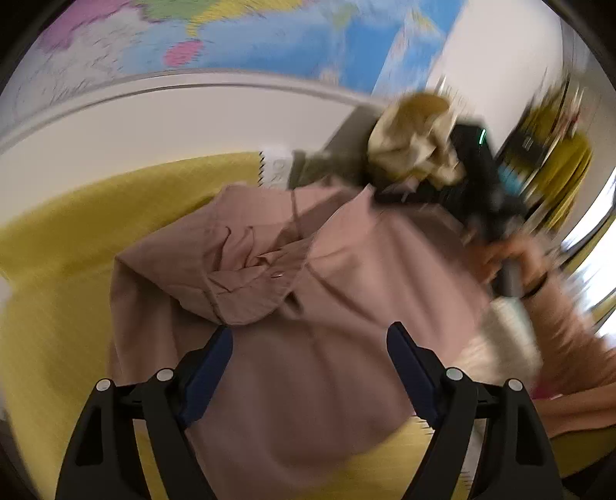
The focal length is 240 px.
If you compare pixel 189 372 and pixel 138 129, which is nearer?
pixel 189 372

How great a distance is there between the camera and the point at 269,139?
27.6cm

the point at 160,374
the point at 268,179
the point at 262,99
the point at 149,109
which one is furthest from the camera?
the point at 268,179

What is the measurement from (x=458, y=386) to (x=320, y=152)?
13.73 inches

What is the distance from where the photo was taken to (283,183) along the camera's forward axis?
12.93 inches

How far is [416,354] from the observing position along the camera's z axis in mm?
84

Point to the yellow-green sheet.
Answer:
[65,346]

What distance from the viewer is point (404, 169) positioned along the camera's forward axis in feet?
0.98

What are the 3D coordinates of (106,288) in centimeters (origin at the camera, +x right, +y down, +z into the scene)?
(-19.8, 2.4, 17.0)

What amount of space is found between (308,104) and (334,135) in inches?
3.01

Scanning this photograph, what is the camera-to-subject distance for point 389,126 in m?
0.28

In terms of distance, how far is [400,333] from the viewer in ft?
0.32

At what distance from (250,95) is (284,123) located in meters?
0.06

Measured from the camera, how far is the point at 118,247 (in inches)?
8.13

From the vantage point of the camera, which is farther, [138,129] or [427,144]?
[427,144]

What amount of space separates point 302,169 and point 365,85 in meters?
0.16

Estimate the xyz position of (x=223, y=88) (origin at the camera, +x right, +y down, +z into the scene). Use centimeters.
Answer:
(-9.0, -18.6, 18.8)

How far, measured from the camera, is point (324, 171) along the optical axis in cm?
35.8

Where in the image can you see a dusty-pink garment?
[308, 307]
